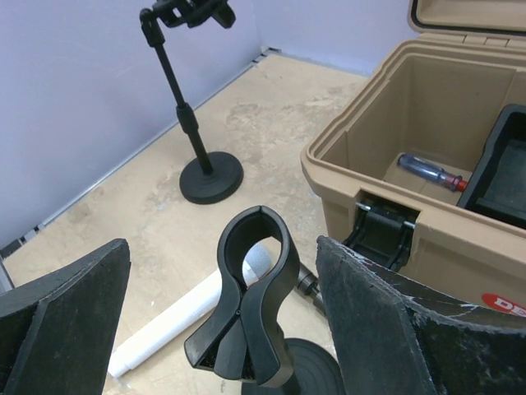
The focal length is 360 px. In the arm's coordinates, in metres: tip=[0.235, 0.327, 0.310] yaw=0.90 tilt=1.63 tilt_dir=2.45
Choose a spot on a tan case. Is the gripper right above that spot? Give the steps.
Tan case: at (482, 63)
Where the gripper would land: (248, 328)
Gap right in the picture ≈ 0.259 m
Gap up in the picture ≈ 0.278 m
Picture right, in the arm's axes = (cos(yaw), sin(yaw)) = (cos(0.90), sin(0.90)) = (0.622, 0.783)
Picture up, in the arm's axes = (-sin(yaw), cos(yaw)) = (-0.783, 0.622)
Move = gap right × picture right + gap up × picture up = 0.259 × (0.622, 0.783) + 0.278 × (-0.783, 0.622) = (-0.057, 0.376) m
Goal = tip + move = (0.235, 0.327) + (-0.057, 0.376) = (0.178, 0.703) m
Length of the move = √((-0.057)² + 0.376²) = 0.380 m
Lined up (within 0.02 m)? 0.380 ≥ 0.02, so no
